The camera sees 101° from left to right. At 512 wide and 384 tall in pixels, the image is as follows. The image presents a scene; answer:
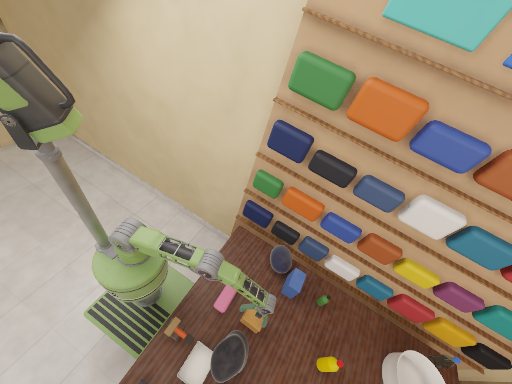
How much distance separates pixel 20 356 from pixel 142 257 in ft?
5.325

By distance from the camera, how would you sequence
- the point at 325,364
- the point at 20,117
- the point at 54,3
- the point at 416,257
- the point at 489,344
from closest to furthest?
1. the point at 20,117
2. the point at 325,364
3. the point at 416,257
4. the point at 489,344
5. the point at 54,3

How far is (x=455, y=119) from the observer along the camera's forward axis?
888mm

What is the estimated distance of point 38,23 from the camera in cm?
193.2

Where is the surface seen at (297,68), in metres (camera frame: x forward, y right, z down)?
(1.005, 0.198, -0.588)

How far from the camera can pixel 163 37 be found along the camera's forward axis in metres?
1.406

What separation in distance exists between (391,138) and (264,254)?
1.206 meters

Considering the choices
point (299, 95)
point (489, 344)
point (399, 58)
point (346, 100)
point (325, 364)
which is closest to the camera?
point (399, 58)

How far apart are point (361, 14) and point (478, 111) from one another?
0.605 metres

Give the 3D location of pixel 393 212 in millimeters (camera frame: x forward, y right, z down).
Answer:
(1274, 830, 124)

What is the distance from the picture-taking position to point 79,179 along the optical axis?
2688 mm

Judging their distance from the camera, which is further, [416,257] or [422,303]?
[422,303]

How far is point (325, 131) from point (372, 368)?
157.6 cm

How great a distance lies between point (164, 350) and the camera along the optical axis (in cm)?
120.1

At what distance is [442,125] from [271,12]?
945mm

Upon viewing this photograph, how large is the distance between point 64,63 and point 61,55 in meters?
0.073

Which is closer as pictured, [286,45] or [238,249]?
[286,45]

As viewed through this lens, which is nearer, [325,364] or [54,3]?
[325,364]

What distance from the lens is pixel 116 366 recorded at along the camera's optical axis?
171.2cm

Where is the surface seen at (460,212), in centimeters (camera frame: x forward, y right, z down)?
(109.4, 106.0, 10.6)

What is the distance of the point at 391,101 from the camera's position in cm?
90.6

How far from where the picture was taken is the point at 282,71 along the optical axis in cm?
117.7

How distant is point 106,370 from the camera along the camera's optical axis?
168.4 centimetres
